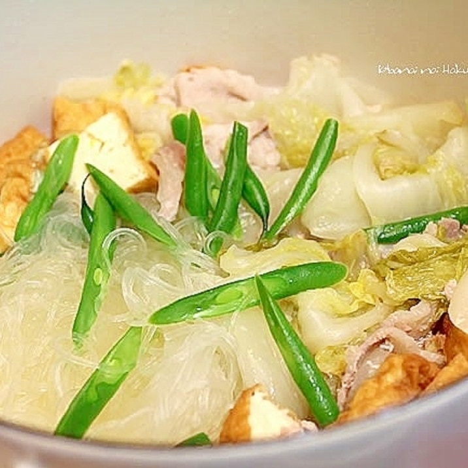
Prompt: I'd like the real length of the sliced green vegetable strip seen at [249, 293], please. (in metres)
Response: 0.062

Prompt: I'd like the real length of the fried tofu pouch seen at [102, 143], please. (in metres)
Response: 0.049

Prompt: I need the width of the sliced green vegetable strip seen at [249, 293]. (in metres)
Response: 0.008

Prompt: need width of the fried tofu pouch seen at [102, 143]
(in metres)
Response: 0.033

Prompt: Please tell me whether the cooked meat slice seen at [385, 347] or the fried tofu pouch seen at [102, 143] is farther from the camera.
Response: fried tofu pouch

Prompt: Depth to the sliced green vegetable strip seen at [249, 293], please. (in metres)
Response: 0.430

